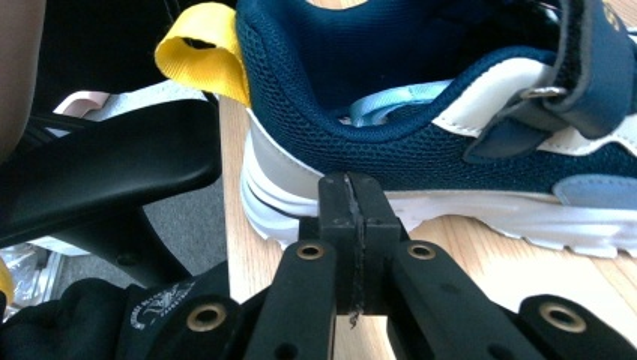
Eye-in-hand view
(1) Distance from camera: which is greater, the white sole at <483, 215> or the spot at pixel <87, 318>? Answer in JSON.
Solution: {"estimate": "spot at pixel <87, 318>"}
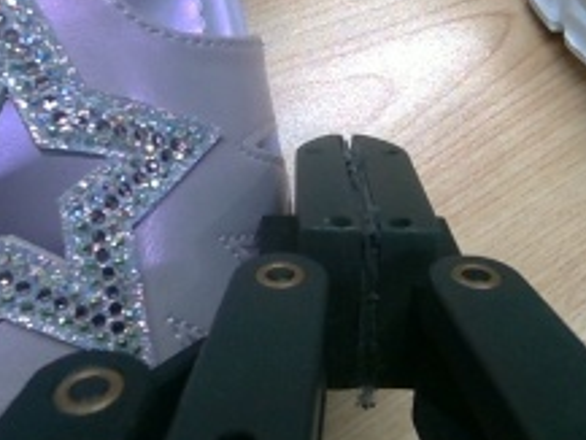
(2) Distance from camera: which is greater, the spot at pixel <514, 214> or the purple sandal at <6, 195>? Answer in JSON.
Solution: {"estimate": "spot at pixel <514, 214>"}
